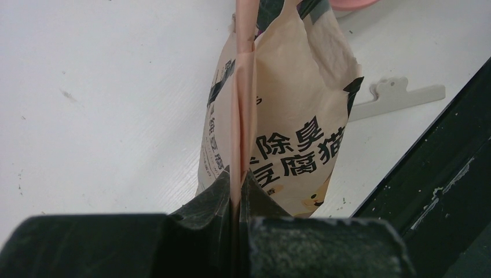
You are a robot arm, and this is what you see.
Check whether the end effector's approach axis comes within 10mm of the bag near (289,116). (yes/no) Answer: No
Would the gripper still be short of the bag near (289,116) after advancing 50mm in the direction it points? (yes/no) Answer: No
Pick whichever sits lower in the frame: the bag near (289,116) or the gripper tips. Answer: The gripper tips
